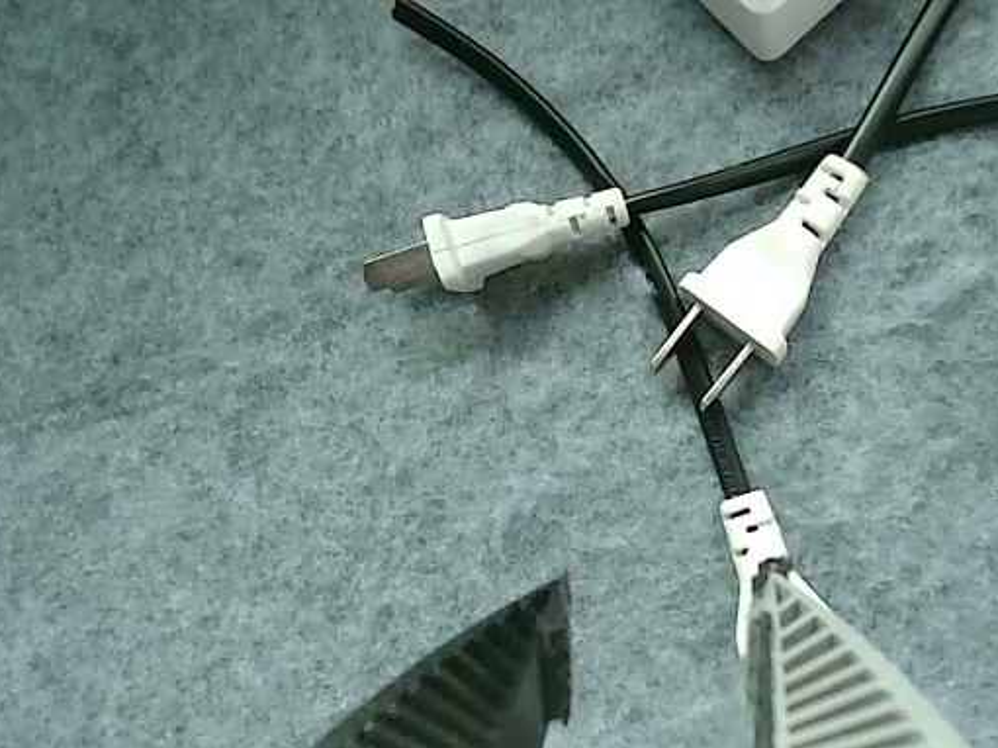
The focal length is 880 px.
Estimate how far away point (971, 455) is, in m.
0.17
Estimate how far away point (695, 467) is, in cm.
17.7
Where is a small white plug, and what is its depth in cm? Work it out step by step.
Pixel: (466, 249)
Edge pixels: (364, 265), (593, 232)
Apparent size = √((593 - 364)² + (265 - 232)²) = 231 px
Real size ≈ 4.6 cm
Distance from the camera = focal length · real size / apparent size = 880 · 4.6 / 231 = 17.5 cm
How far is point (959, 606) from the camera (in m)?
0.17
